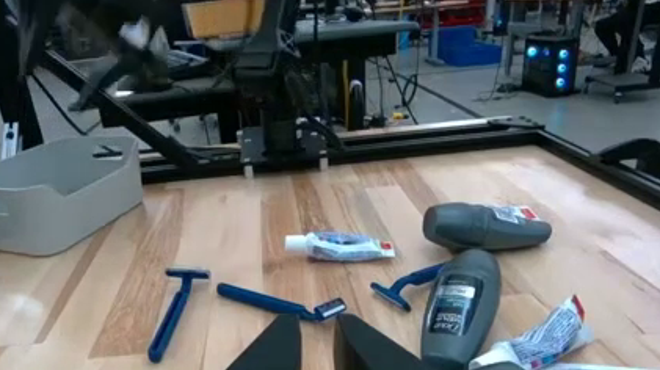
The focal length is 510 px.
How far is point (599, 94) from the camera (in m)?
4.38
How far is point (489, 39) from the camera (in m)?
4.96
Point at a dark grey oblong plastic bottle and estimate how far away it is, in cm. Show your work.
Location: (464, 226)
Edge pixels: (424, 226), (551, 226)
Apparent size = 551 - 424 = 127 px
Physical size ~ 11.8 cm
Distance = focal length * physical size / apparent size = 510 * 11.8 / 127 = 47.4 cm
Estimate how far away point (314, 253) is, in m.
0.48
